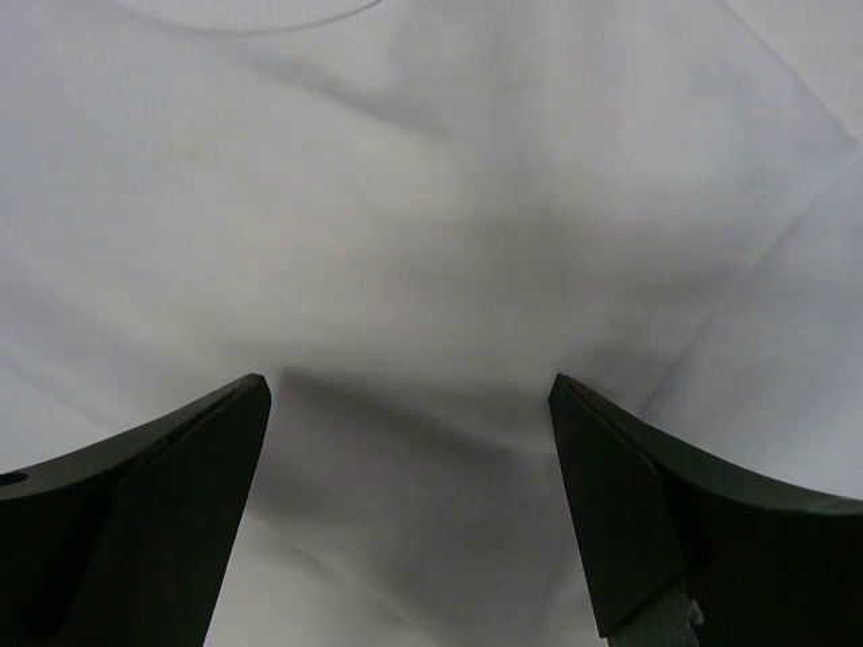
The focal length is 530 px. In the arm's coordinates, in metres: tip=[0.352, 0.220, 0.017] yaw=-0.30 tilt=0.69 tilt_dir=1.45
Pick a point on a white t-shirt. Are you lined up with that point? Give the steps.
White t-shirt: pixel (406, 209)
Spot straight below the gripper: (412, 385)
Gap right in the picture ≈ -0.001 m
Gap up in the picture ≈ 0.050 m
Picture right, in the arm's axes = (cos(yaw), sin(yaw)) = (cos(-0.30), sin(-0.30)) = (0.955, -0.296)
Picture up, in the arm's axes = (-sin(yaw), cos(yaw)) = (0.296, 0.955)
Move = gap right * picture right + gap up * picture up = -0.001 * (0.955, -0.296) + 0.050 * (0.296, 0.955) = (0.014, 0.048) m
Goal = tip + move = (0.352, 0.220) + (0.014, 0.048) = (0.366, 0.268) m
Distance to move = sqrt(0.014^2 + 0.048^2) = 0.050 m
Lined up (within 0.02 m)? 0.050 >= 0.02, so no
